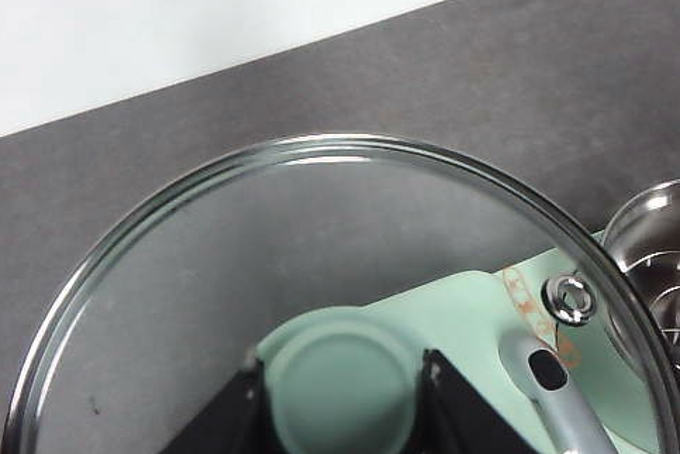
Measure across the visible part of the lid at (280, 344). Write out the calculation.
True size ≈ 14.8 cm
Opposite edges: (33, 344), (660, 344)
Apparent size = 660 - 33 = 627 px
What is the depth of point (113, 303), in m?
0.16
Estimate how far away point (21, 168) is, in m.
0.59
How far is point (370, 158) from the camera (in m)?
0.17
